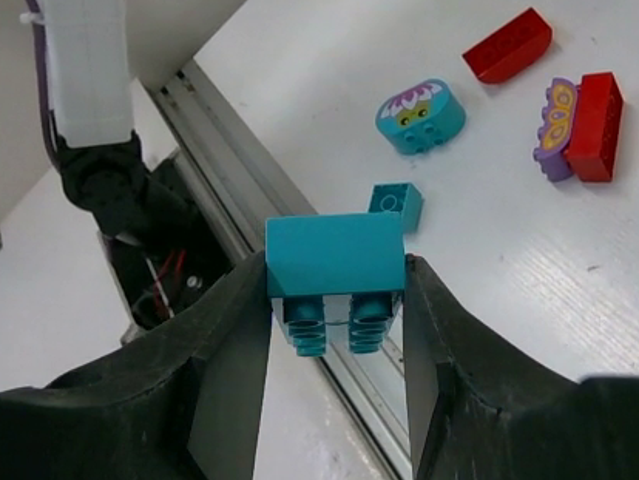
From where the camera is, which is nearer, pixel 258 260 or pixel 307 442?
pixel 258 260

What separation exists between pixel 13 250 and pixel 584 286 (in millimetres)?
691

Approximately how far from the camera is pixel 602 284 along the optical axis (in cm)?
34.5

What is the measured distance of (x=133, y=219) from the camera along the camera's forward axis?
524 millimetres

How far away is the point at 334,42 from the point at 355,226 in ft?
1.618

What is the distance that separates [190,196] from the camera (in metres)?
0.606

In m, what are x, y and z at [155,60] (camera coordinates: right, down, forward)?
(-0.213, -0.233, 0.785)

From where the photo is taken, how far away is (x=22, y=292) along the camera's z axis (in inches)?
28.52

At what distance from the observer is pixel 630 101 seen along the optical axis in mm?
380

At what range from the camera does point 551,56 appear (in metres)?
0.432

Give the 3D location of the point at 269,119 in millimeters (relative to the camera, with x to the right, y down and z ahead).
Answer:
(-50, -120, 601)

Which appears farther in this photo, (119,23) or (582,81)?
(119,23)

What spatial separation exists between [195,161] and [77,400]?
602 mm

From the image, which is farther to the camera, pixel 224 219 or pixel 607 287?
pixel 224 219

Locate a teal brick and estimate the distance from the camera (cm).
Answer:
[334, 270], 13.6 cm

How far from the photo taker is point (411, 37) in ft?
1.740

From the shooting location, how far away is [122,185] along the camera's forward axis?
495 mm

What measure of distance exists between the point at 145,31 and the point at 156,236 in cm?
33.7
